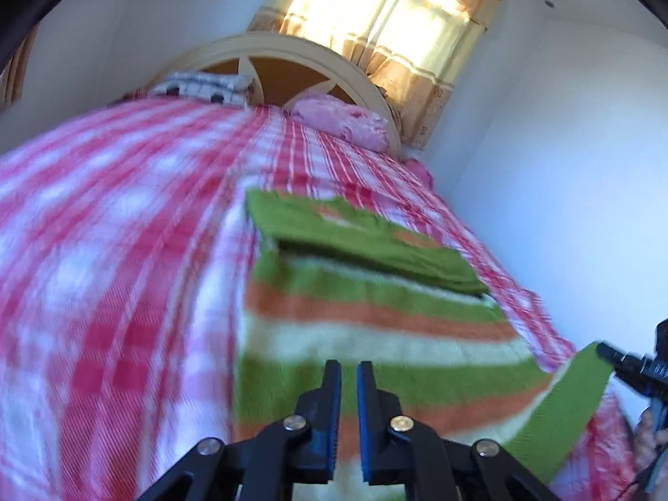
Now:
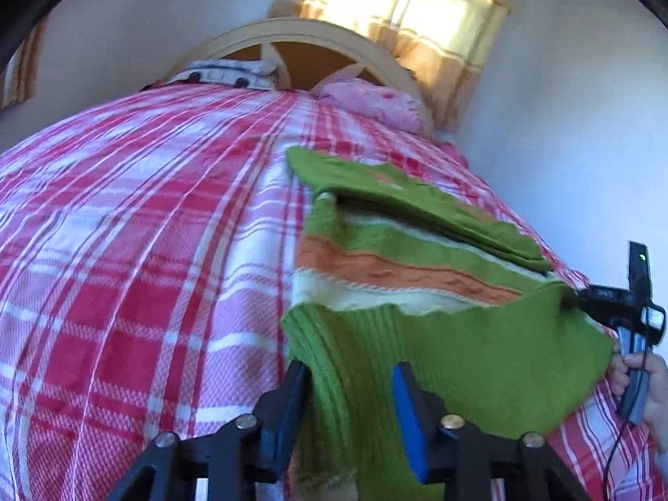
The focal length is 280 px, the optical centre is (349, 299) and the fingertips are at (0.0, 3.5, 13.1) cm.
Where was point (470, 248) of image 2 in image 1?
[398, 280]
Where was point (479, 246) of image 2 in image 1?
[409, 276]
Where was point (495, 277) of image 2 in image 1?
[416, 308]
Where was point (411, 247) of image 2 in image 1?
[337, 287]
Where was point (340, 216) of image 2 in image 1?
[280, 262]
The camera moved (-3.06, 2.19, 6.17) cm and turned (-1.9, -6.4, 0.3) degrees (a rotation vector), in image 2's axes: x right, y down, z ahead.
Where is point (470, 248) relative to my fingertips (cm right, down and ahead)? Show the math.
Same point in image 1: (398, 280)
Lens distortion: too large to triangulate
Estimated depth ≈ 29.8 cm
Right of the camera ≈ 14.0 cm
Down from the camera ≈ -5.8 cm
Offset = (right, down, depth) - fingertips = (14.0, -5.8, 29.8) - (0.0, 3.5, 13.1) = (14.0, -9.3, 16.7) cm
Would the fingertips close on that exact spot? no
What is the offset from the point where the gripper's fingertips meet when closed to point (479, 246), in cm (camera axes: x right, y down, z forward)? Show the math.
Same point in image 1: (409, 276)
Lens distortion: too large to triangulate
Estimated depth ≈ 31.2 cm
Right of the camera ≈ 16.0 cm
Down from the camera ≈ -6.5 cm
Offset = (right, down, depth) - fingertips = (16.0, -6.5, 31.2) - (0.0, 3.5, 13.1) = (16.0, -10.0, 18.1) cm
Would the fingertips close on that exact spot? no
